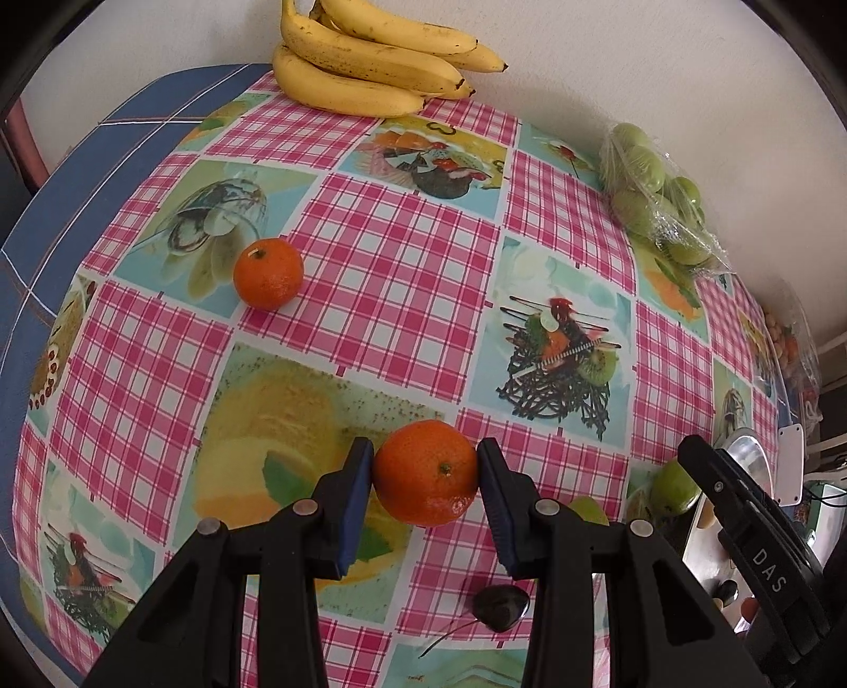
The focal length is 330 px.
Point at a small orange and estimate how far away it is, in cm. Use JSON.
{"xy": [424, 467], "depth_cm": 10.2}
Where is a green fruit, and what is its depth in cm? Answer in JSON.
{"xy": [675, 493], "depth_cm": 14.9}
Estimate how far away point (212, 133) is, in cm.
18.8
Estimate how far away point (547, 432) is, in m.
0.168
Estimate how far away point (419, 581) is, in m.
0.132
